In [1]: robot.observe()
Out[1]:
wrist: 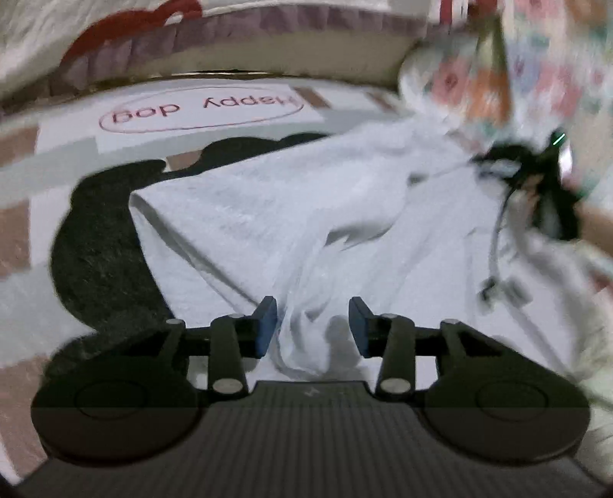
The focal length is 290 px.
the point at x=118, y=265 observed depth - 0.157m
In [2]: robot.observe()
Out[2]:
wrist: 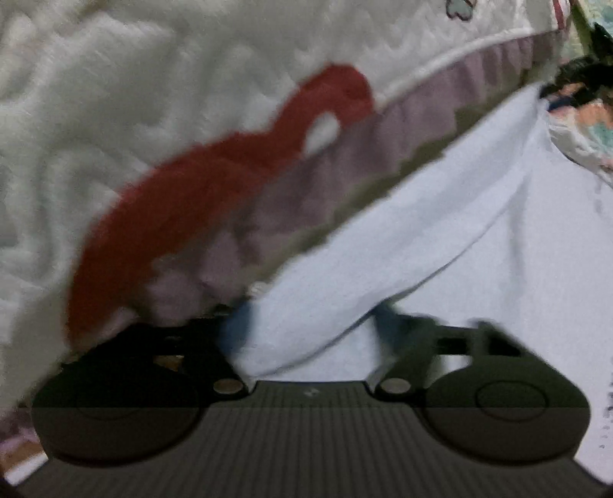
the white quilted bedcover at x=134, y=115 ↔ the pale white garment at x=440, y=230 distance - 0.222m
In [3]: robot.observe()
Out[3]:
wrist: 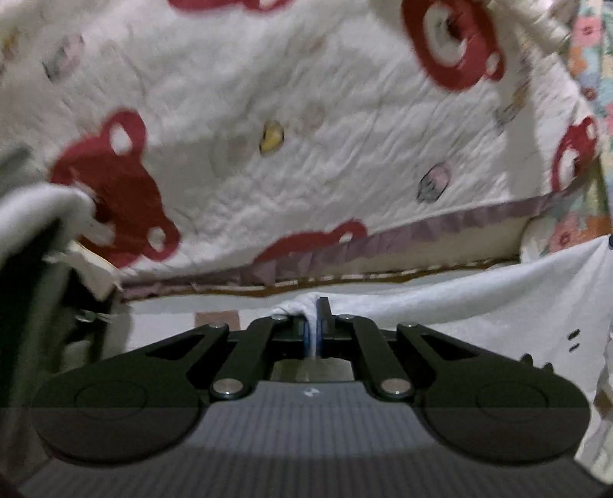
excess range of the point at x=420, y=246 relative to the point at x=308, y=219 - 0.086m
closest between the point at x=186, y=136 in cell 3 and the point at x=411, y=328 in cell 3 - the point at x=411, y=328 in cell 3
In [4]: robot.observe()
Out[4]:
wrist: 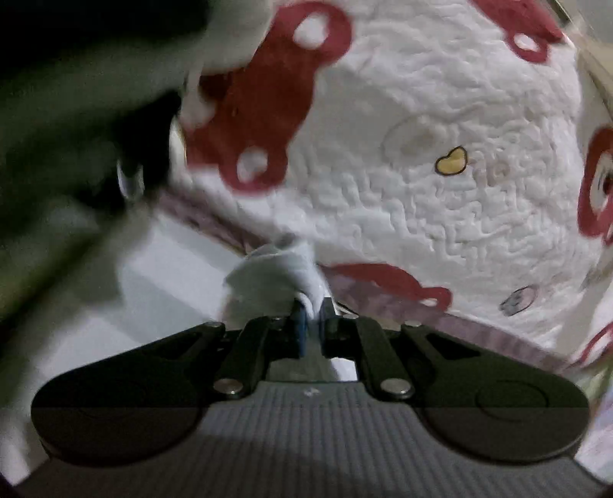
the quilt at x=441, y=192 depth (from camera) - 0.301m
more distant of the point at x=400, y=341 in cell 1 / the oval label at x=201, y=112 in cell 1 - the oval label at x=201, y=112 in cell 1
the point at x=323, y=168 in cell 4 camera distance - 0.308m
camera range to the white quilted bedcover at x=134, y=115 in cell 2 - 0.086m
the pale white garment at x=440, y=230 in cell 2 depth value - 0.218m
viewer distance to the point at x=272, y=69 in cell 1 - 0.417m
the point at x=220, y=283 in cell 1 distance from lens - 0.169m
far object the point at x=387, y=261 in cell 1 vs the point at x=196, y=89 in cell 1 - the point at x=196, y=89 in cell 1
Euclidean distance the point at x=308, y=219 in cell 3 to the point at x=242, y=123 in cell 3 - 0.174m
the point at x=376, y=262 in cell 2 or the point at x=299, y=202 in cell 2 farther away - the point at x=376, y=262 in cell 2
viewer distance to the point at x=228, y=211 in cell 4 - 0.337m
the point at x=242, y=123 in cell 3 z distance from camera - 0.344m
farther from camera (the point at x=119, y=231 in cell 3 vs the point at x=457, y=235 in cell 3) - the point at x=457, y=235 in cell 3
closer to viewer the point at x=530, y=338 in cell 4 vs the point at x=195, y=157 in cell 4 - the point at x=195, y=157 in cell 4
